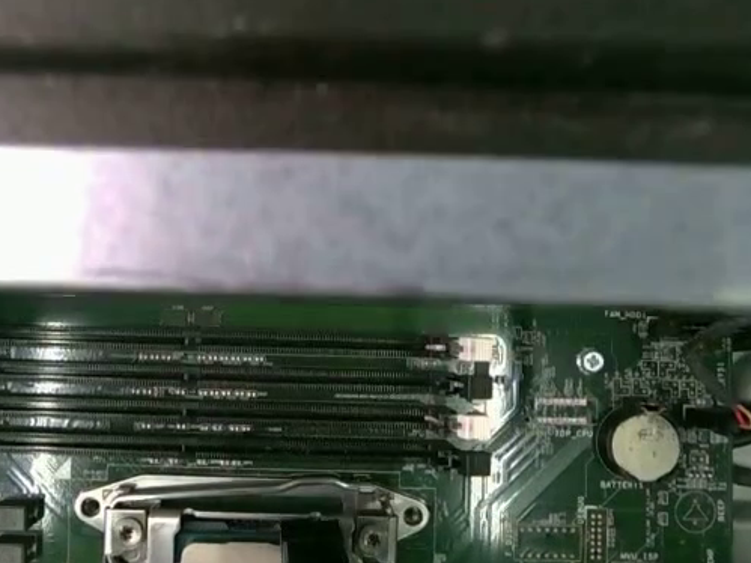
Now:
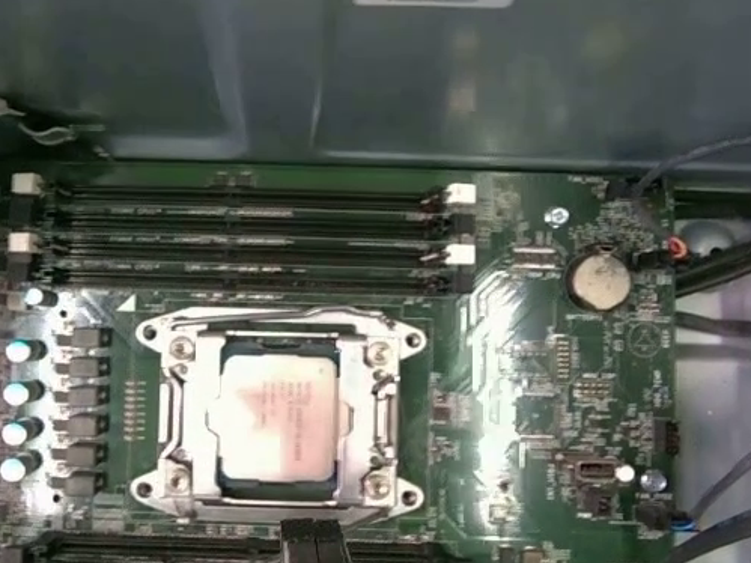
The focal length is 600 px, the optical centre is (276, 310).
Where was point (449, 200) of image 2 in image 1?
[459, 351]
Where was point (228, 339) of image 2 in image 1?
[185, 519]
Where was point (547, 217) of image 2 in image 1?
[578, 362]
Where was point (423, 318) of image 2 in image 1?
[425, 487]
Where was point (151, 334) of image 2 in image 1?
[91, 509]
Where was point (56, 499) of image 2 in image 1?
out of view
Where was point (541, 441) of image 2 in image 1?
out of view
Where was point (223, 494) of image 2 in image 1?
out of view
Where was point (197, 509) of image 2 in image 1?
out of view
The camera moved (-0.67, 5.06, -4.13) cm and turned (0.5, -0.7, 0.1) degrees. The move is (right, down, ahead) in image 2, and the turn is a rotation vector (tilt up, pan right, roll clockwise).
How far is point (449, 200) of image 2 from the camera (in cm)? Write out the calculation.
Match in image 1: (459, 351)
Lens distortion: small
Without the rotation = (459, 351) rotated by (-0.5, 0.7, -0.1) degrees = (467, 356)
Shift in y = 356 - 200 = 156 px
Pixels from centre = 356 - 310 = 46 px
Depth = (focal length * move down - pixels from centre * move ahead) / shift = (600 * 5.06 - 46 * (-4.13)) / 156 = (3036 - (-189.98)) / 156 = 3225.98 / 156 = 20.7 cm
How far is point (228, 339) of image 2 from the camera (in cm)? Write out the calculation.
Match in image 1: (185, 519)
Lens distortion: small
Without the rotation = (185, 519) rotated by (-0.5, 0.7, -0.1) degrees = (193, 525)
Shift in y = 525 - 339 = 186 px
Pixels from centre = 525 - 310 = 215 px
Depth = (focal length * move down - pixels from centre * move ahead) / shift = (600 * 5.06 - 215 * (-4.13)) / 186 = (3036 - (-887.95)) / 186 = 3923.95 / 186 = 21.1 cm
